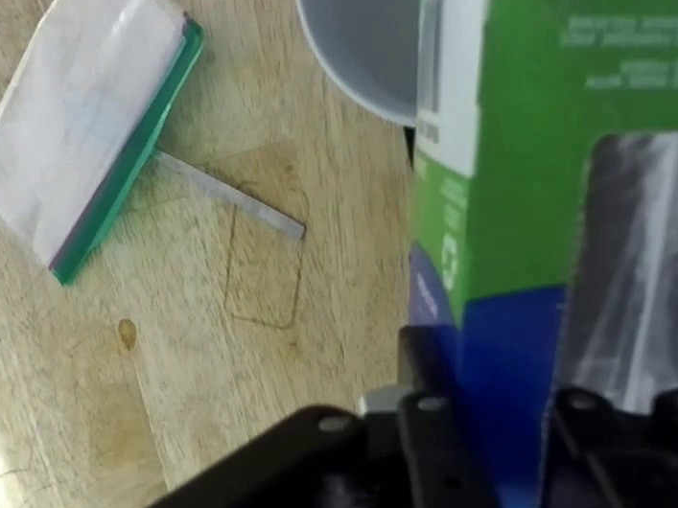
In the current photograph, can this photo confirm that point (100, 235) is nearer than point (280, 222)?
No

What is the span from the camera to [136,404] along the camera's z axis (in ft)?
1.30

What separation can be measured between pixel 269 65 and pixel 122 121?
0.277 feet

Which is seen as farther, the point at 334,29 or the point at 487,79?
the point at 334,29

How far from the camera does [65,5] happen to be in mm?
366

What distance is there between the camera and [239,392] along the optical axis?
37.2cm

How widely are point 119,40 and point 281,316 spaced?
6.31 inches

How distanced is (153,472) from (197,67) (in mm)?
227

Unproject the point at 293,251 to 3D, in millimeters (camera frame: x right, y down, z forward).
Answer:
(-23, -1, 350)

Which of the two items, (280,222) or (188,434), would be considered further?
(188,434)

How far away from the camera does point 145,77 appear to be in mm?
352

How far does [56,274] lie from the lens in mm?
399

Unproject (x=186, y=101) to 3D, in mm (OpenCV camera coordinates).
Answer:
(-77, -77, 359)

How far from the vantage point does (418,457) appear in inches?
4.02

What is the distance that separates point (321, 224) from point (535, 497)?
24.3 centimetres

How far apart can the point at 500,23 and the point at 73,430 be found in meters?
0.39

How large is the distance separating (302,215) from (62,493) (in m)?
0.24

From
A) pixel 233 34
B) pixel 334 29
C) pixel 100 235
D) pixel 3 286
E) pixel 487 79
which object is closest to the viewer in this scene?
pixel 487 79

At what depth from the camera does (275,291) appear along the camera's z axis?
356 millimetres

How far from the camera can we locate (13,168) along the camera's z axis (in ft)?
1.30

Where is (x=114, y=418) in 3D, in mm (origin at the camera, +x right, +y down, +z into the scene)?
(-132, 97, 404)

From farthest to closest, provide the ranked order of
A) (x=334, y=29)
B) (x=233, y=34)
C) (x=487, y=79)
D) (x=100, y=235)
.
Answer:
(x=100, y=235), (x=233, y=34), (x=334, y=29), (x=487, y=79)

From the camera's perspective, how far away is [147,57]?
349 mm
